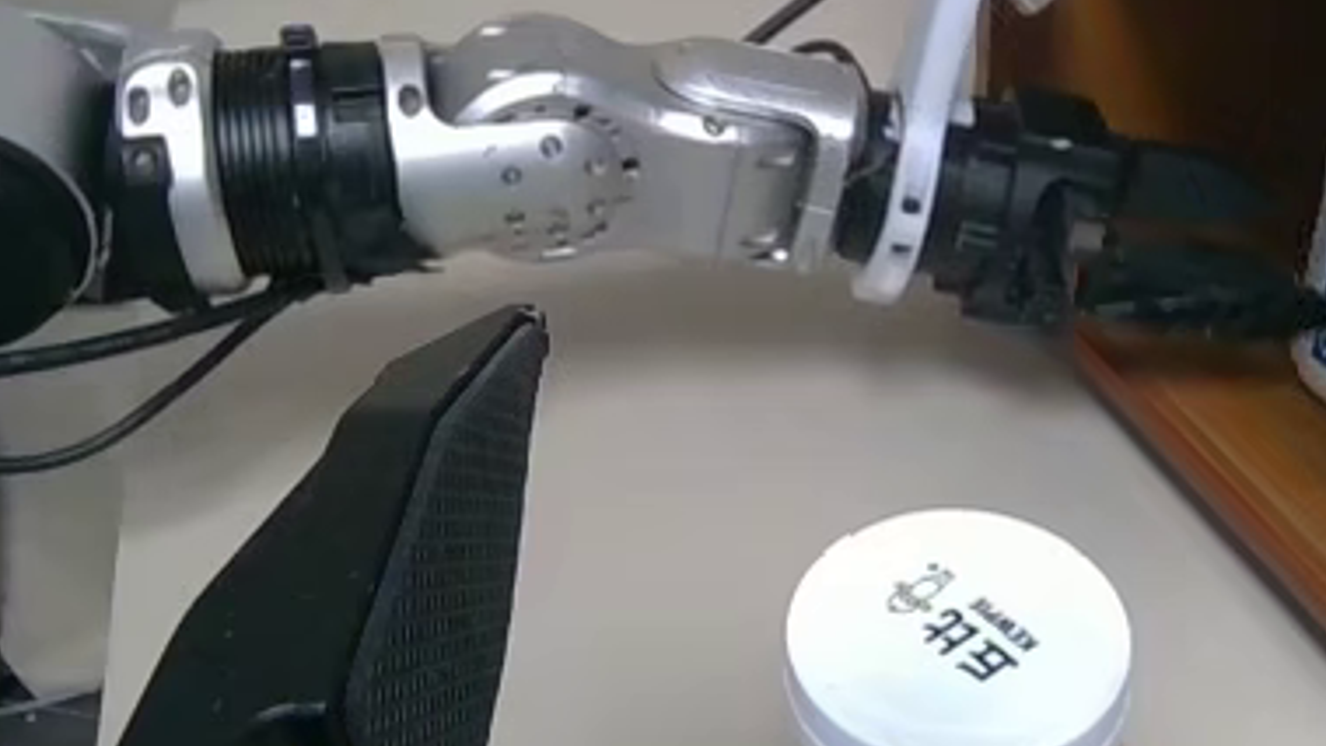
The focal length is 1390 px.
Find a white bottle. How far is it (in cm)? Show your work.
Position in the image: (956, 639)
Opposite edges: (799, 738), (1121, 738)
Span in the image = 1121 - 799 = 322 px
Actual span ~ 4.7 cm
Depth = focal length * actual span / span in the image = 1390 * 4.7 / 322 = 20.3 cm
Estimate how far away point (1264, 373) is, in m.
0.388
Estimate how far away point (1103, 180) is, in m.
0.352
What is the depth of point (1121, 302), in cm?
36.1
